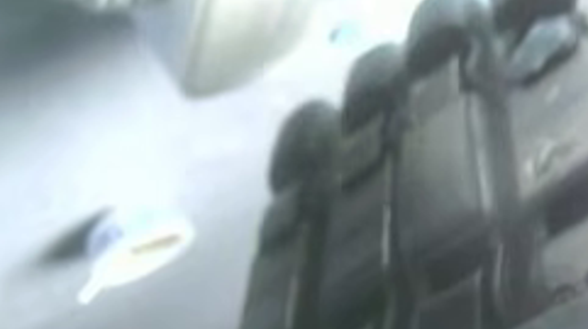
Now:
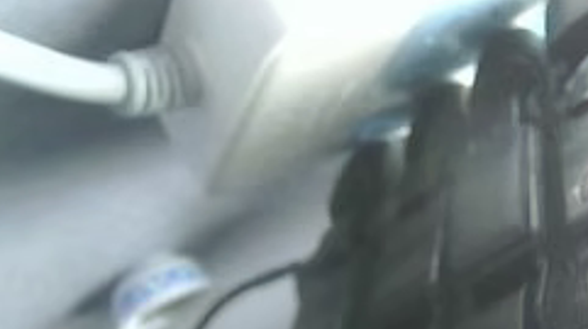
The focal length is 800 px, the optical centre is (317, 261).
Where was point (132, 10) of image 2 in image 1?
out of view
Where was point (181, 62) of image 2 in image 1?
out of view
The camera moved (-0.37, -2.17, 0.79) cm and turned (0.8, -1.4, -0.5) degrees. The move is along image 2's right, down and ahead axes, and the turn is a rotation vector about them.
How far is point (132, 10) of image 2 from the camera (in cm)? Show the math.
Same point in image 1: out of view, so can't triangulate
Estimated depth ≈ 17.1 cm
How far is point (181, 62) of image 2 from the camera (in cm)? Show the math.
Same point in image 1: out of view, so can't triangulate
Estimated depth ≈ 16.8 cm
